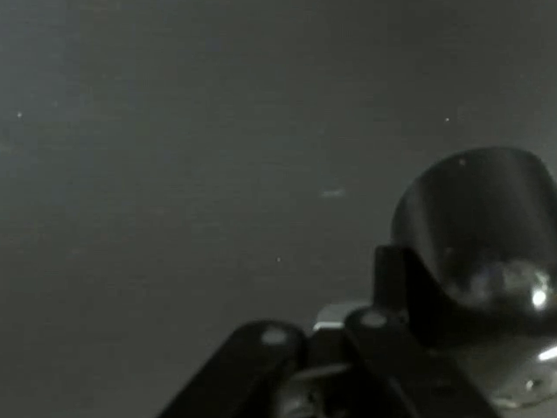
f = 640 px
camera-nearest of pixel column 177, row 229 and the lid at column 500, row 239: The lid at column 500, row 239
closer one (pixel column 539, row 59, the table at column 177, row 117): Pixel column 539, row 59
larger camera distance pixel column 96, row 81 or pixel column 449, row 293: Pixel column 96, row 81
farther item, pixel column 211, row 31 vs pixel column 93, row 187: Pixel column 93, row 187
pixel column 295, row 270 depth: 33.6 centimetres
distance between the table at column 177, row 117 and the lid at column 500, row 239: 18.0 centimetres
